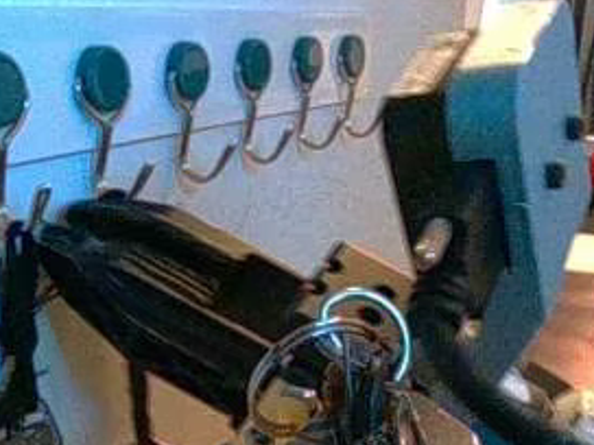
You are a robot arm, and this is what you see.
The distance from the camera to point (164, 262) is 21.2cm.
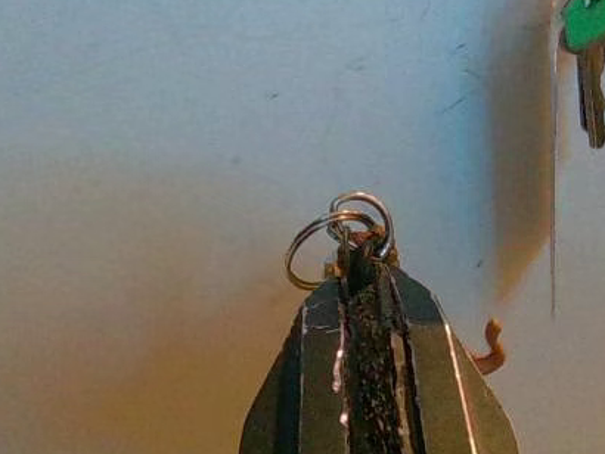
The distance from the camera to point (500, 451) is 6.9cm.
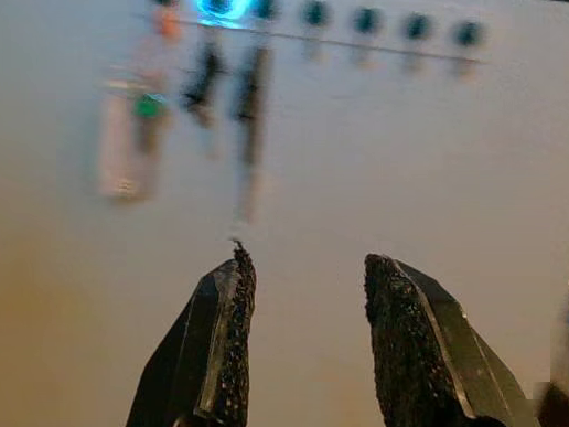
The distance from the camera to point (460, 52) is 33.6cm.
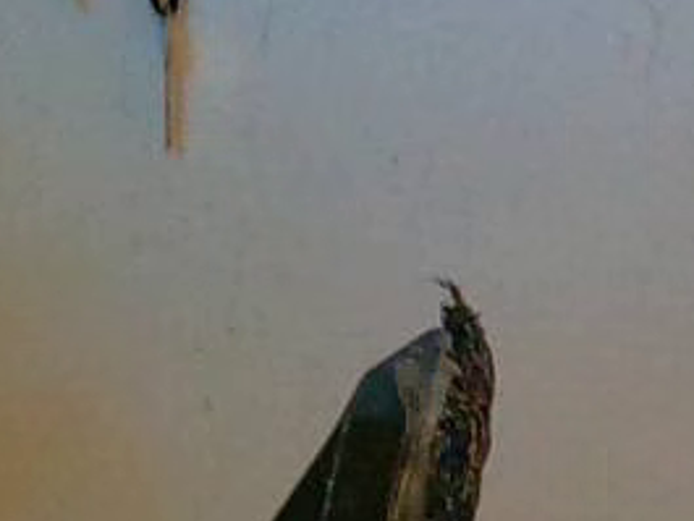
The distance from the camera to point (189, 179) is 43.4cm.
